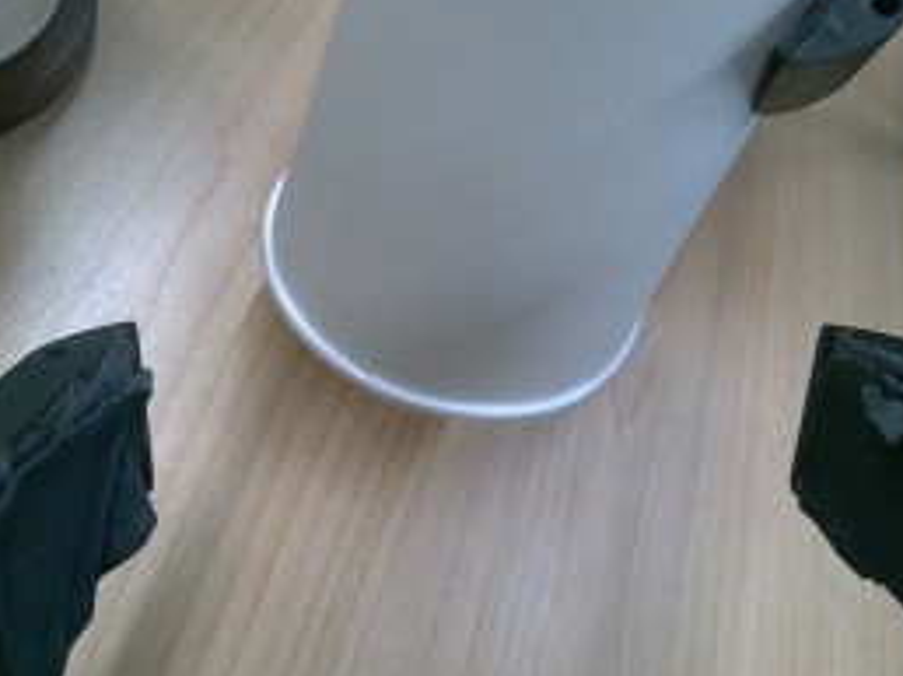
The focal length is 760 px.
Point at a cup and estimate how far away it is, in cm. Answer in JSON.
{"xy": [533, 117], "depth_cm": 11.1}
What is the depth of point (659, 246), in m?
0.134
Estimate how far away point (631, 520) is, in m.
0.200
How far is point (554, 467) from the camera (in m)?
0.199
